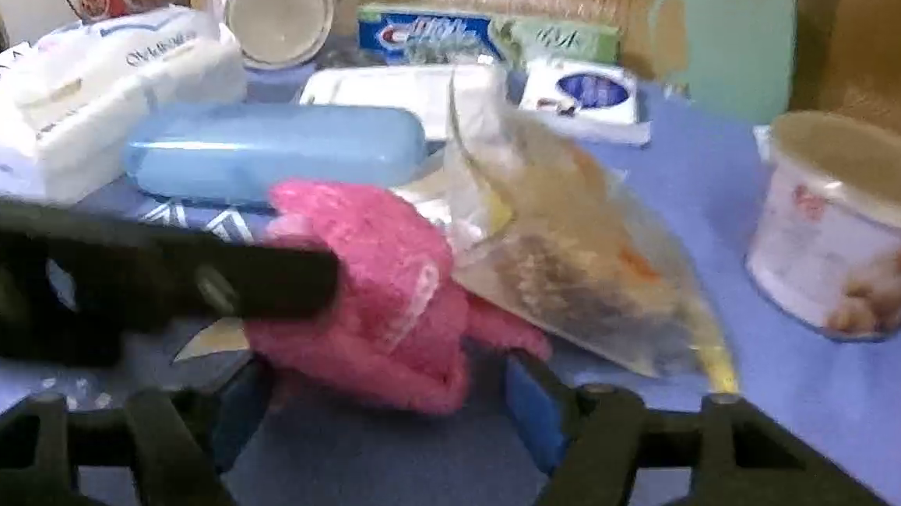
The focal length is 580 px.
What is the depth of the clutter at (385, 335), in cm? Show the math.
Physical span ≈ 4.5 cm
Edge pixels: (360, 398), (430, 225)
Apparent span = √((430 - 360)² + (398 - 225)²) = 187 px
Distance = focal length × physical span / apparent span = 580 × 4.5 / 187 = 14.0 cm
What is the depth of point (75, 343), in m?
0.09
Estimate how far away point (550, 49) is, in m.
0.35
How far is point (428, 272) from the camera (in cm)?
13.5
